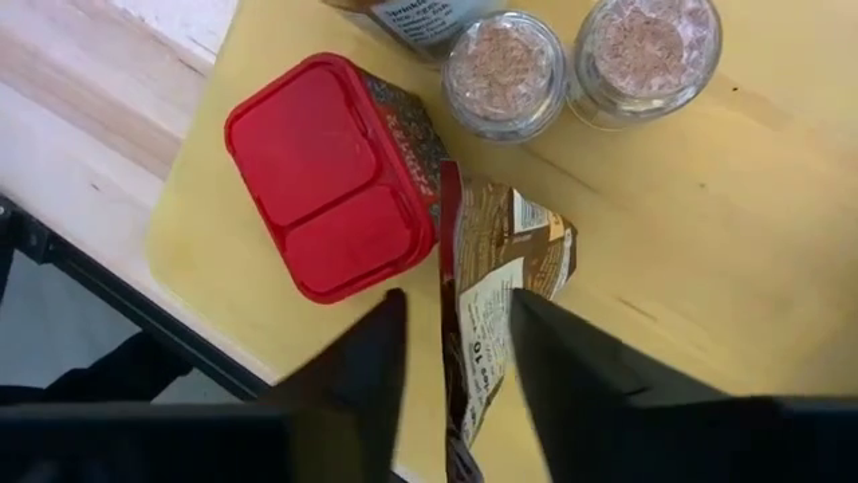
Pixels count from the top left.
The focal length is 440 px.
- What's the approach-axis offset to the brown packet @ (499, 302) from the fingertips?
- 7 millimetres
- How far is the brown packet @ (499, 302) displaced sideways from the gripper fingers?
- Right 9 millimetres
